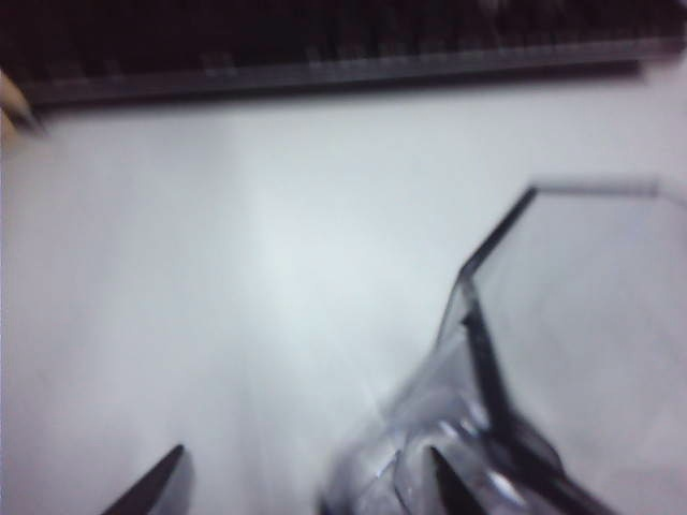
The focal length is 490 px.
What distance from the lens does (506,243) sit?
234mm

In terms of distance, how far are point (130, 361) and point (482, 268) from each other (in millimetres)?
151

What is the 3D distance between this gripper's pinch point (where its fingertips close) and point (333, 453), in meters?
0.077

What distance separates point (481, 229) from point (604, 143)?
117 millimetres

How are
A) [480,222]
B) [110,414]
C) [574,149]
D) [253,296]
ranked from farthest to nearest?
[574,149] → [480,222] → [253,296] → [110,414]

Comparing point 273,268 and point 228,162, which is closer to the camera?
point 273,268

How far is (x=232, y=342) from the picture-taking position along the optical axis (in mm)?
187

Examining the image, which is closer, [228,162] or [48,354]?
[48,354]

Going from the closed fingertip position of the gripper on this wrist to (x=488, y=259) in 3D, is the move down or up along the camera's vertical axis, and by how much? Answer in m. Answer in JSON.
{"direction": "up", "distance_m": 0.038}

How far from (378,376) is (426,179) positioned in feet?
0.377

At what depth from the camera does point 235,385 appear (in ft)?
0.579

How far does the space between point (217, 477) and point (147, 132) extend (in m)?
0.176

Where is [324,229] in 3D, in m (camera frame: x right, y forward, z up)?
(-0.013, 0.226, 0.014)

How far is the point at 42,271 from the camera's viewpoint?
0.196 metres

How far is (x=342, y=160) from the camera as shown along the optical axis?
0.257 metres

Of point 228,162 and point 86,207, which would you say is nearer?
point 86,207

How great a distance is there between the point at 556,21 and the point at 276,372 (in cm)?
26.5

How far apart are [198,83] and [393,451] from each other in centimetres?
20.0

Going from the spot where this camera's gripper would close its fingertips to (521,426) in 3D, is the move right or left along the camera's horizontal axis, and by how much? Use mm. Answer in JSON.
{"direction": "right", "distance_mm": 71}

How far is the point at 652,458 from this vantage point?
17.8 cm

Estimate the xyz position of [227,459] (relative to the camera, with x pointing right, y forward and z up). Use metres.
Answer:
(-0.041, 0.161, -0.066)

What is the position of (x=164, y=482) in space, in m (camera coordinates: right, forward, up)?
(-0.032, 0.083, -0.038)

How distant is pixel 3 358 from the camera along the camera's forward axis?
0.173 metres

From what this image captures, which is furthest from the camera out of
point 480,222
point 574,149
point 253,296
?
point 574,149

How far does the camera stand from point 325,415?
174mm

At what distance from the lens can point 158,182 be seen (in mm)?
232

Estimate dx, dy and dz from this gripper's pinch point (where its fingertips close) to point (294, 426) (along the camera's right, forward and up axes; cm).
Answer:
(-1.1, 7.5, -2.1)
